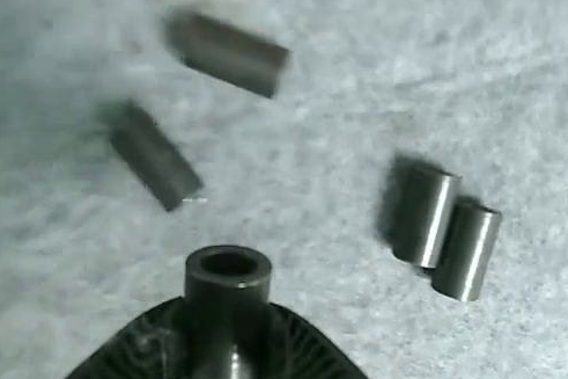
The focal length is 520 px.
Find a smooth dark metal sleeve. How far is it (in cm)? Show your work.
Pixel: (211, 46)
Edge pixels: (214, 77), (234, 26)
Size in the image = √((234 − 214)² + (77 − 26)²) = 55 px
Actual size ≈ 1.8 cm
Distance = focal length × actual size ÷ size in the image = 520 × 1.8 ÷ 55 = 17.0 cm
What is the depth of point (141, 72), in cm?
18.7
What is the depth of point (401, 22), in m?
0.182
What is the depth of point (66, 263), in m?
0.206
